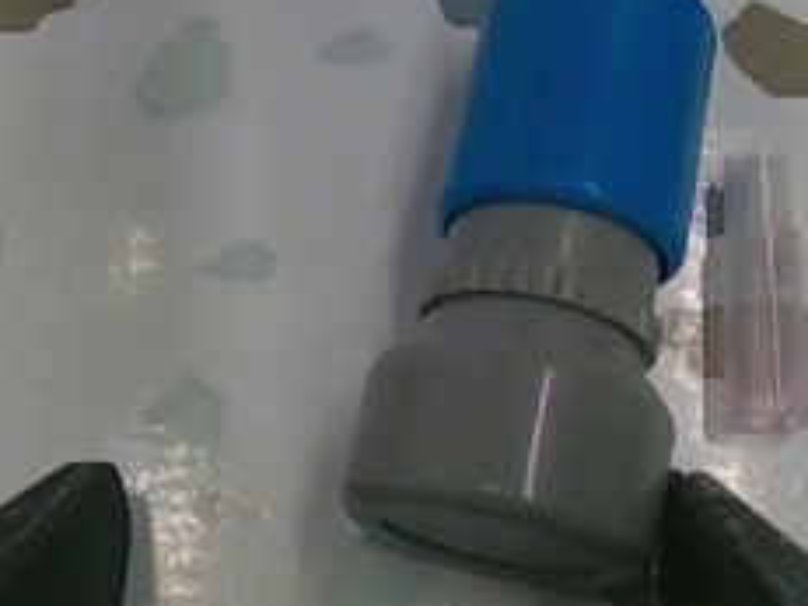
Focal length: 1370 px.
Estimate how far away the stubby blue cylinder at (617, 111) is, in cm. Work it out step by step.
Real size ≈ 2.5 cm
Endpoints: (475, 80), (700, 130)
Size in pixels = √((700 - 475)² + (130 - 80)²) = 230 px
Depth = focal length × real size / size in pixels = 1370 × 2.5 / 230 = 14.9 cm
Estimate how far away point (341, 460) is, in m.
0.156
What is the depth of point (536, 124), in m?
0.142
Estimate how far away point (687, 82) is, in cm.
14.9
